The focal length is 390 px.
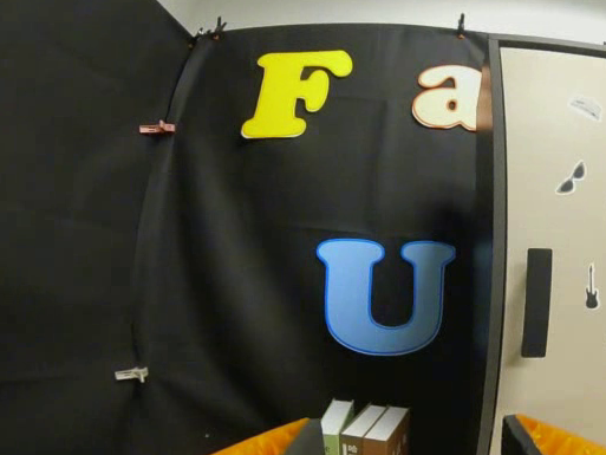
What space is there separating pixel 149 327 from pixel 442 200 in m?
0.818

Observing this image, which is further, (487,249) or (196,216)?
(196,216)

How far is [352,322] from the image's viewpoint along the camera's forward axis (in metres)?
0.885

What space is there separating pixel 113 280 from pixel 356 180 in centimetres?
66.0

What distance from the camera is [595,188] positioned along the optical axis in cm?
37.0

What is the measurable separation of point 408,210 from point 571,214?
527mm

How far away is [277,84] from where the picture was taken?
102.8 cm

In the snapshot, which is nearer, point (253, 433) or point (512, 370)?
point (512, 370)

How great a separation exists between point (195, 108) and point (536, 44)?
0.871m

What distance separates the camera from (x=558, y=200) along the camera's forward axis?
39.0 cm

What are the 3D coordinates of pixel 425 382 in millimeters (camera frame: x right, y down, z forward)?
(280, 431, 812)

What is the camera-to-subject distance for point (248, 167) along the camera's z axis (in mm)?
985

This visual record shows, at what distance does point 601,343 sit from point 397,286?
0.556 meters

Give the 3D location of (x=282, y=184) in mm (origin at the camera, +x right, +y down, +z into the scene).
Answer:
(-54, -122, 965)

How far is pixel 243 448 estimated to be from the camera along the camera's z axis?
0.120m

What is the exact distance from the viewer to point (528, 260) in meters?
0.381

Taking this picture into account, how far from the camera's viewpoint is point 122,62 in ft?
2.611

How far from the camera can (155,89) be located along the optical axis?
3.102ft

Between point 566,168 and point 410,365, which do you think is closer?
point 566,168

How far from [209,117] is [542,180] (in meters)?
0.874

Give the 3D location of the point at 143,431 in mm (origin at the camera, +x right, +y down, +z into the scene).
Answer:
(-447, 553, 766)
